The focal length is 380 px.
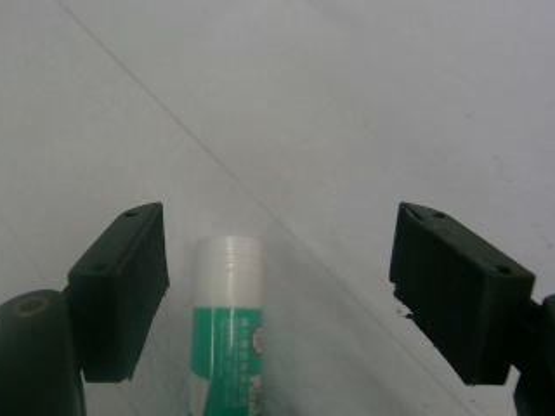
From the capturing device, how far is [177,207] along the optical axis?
16.5 centimetres

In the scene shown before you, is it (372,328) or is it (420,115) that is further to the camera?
(420,115)

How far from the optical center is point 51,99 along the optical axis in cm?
18.2

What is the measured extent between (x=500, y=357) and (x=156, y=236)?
0.251 ft

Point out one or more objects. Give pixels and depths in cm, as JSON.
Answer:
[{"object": "tube", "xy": [228, 330], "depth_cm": 12.4}]

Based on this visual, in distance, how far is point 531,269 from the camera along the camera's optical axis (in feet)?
0.51

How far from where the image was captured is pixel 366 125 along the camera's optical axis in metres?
0.17

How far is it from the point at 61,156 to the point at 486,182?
0.630 ft

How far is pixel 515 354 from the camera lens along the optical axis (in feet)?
0.24

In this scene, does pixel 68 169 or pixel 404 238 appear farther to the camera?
pixel 68 169

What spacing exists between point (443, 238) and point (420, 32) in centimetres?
14.5

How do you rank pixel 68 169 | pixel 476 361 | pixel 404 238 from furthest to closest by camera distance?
pixel 68 169 > pixel 404 238 > pixel 476 361

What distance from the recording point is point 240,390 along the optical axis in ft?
0.39

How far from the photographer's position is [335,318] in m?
0.15

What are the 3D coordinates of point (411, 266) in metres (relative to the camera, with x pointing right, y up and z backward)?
(0.033, -0.014, -0.096)

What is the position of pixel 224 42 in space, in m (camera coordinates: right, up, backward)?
(-0.027, 0.084, -0.190)

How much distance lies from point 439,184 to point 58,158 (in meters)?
0.17

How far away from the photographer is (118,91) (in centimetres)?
18.3
